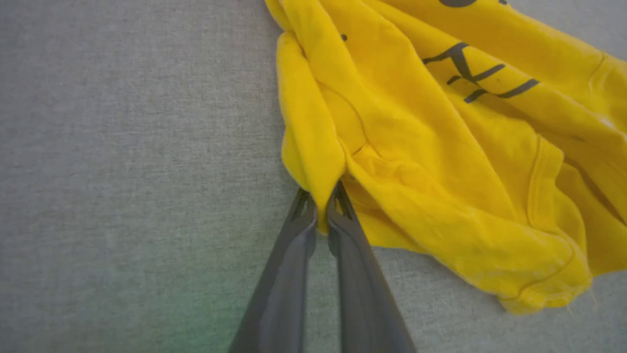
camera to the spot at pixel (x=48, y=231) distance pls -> Depth: 9.2 centimetres.
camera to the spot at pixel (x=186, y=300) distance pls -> Depth: 9.3 centimetres.
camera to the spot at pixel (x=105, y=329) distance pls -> Depth: 8.7 centimetres.
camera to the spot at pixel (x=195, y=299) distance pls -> Depth: 9.4 centimetres.
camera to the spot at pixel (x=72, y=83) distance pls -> Depth: 11.1 centimetres.
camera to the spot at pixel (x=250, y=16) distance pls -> Depth: 13.8 centimetres.
